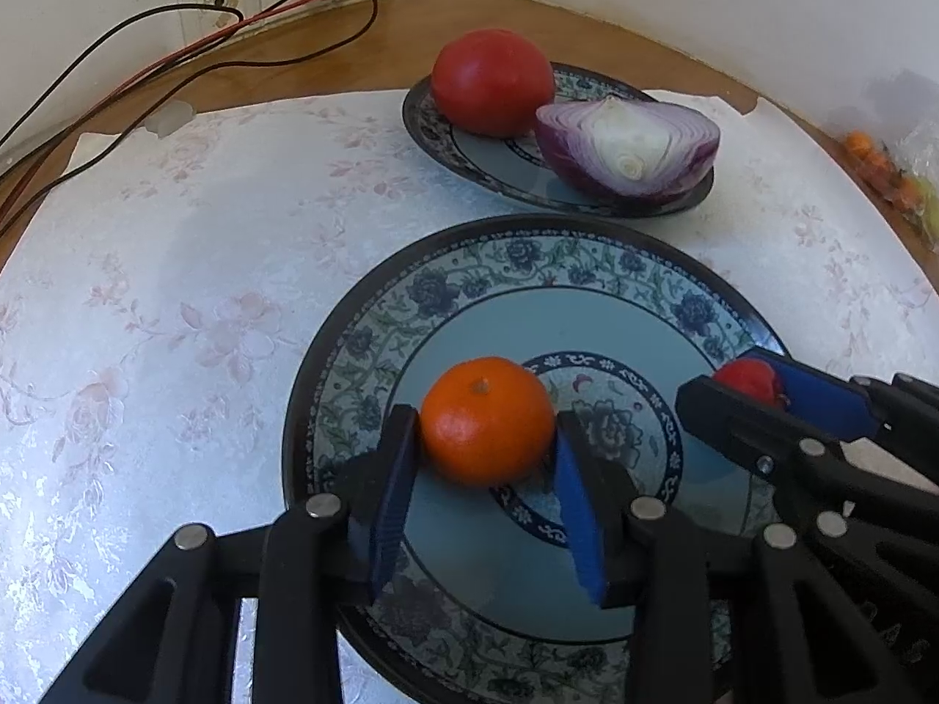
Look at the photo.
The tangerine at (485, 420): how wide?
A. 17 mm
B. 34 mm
B.

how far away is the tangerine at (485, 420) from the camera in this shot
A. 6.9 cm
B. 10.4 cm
B.

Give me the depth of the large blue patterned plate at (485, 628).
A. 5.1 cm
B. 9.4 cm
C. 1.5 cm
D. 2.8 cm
B.

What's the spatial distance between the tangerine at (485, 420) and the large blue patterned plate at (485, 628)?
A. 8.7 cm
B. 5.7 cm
B.

